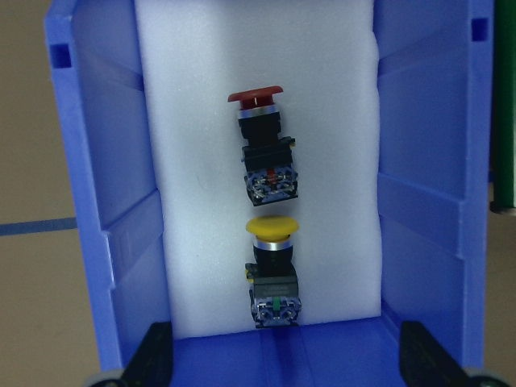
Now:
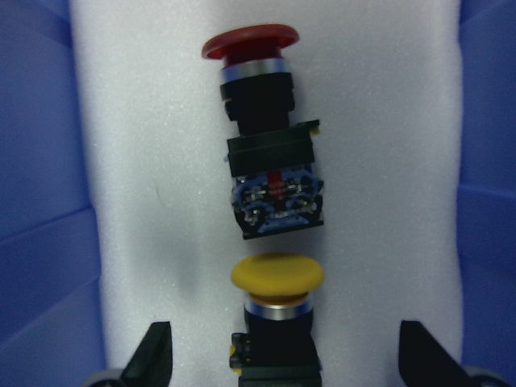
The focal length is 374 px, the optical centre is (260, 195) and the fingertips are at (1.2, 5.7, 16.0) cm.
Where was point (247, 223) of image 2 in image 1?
[255, 197]
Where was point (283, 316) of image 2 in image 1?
[276, 248]
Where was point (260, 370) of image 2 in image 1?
[264, 279]
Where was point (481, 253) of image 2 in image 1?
[389, 213]
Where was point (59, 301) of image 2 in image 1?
[144, 251]
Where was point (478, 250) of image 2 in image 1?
[389, 211]
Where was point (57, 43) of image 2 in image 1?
[138, 91]
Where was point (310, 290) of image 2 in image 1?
[291, 234]
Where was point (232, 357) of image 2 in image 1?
[248, 274]
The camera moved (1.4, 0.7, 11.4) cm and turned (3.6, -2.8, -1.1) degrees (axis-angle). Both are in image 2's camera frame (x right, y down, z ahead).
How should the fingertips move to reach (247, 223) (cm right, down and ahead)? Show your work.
Match in image 1: (255, 197)
Lens distortion: small
Corrected for the turn = (255, 197) rotated by (-3.6, 2.8, 1.1) degrees = (273, 221)
Parallax in x = 273 - 247 = 26 px
Pixels from centre = 273 - 260 = 13 px
Depth = (focal length * move right - pixels from centre * move ahead) / parallax = (374 * 1.4 - 13 * 11.4) / 26 = (523.6 - 148.2) / 26 = 375.4 / 26 = 14.4 cm
Right of the camera = (x - centre x) * depth / focal length = (247 - 260) * 14.4 / 374 = -0.5 cm
Down from the camera = (y - centre y) * depth / focal length = (223 - 195) * 14.4 / 374 = 1.1 cm
From the fingertips = (right, down, depth) - fingertips = (-0.5, 1.1, 14.4) - (1.2, 5.7, 16.0) = (-1.7, -4.6, -1.6) cm
Between the fingers? no
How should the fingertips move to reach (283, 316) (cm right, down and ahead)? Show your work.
Match in image 1: (276, 248)
Lens distortion: small
Corrected for the turn = (276, 248) rotated by (-3.6, 2.8, 1.1) degrees = (293, 273)
Parallax in y = 273 - 316 = -43 px
Pixels from centre = 273 - 195 = 78 px
Depth = (focal length * move down - pixels from centre * move ahead) / parallax = (374 * 0.7 - 78 * 11.4) / (-43) = (261.8 - 889.2) / (-43) = -627.4 / (-43) = 14.6 cm
Right of the camera = (x - centre x) * depth / focal length = (283 - 260) * 14.6 / 374 = 0.9 cm
Down from the camera = (y - centre y) * depth / focal length = (316 - 195) * 14.6 / 374 = 4.7 cm
From the fingertips = (right, down, depth) - fingertips = (0.9, 4.7, 14.6) - (1.2, 5.7, 16.0) = (-0.3, -1.0, -1.4) cm
Between the fingers? maybe
